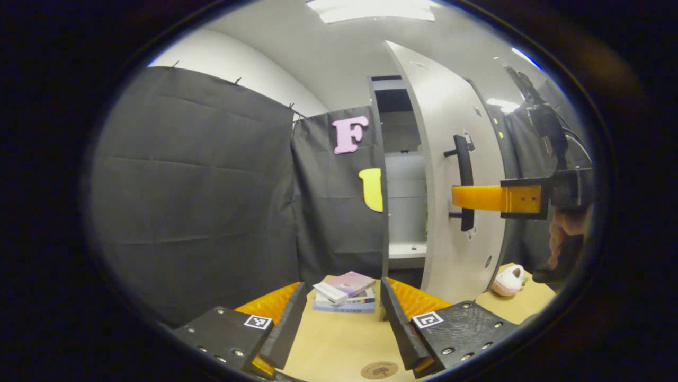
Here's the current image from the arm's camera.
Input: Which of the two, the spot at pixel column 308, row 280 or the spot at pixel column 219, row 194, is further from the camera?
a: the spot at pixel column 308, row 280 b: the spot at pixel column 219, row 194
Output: a
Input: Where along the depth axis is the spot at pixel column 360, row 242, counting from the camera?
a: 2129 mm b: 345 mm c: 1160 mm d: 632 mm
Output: c
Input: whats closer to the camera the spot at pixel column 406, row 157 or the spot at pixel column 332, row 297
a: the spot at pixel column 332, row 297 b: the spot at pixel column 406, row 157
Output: a
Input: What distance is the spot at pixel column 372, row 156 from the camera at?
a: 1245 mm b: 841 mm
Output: a
